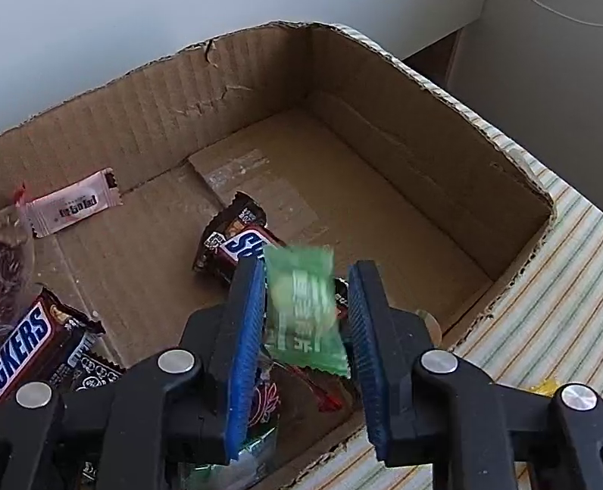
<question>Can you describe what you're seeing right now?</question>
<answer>I see my two gripper fingers at a small green packet above an open cardboard box holding several wrapped snacks, which sits on a striped cloth.</answer>
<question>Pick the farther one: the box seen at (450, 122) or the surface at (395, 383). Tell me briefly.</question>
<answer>Probably the box seen at (450, 122).</answer>
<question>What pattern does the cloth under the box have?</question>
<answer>Coloured stripes on a pale background.</answer>
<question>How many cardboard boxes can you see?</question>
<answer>There is one cardboard box.</answer>
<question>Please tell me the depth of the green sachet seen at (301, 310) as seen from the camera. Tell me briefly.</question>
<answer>Close to 0.118m.</answer>
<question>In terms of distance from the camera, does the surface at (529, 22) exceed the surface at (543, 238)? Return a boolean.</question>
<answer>True</answer>
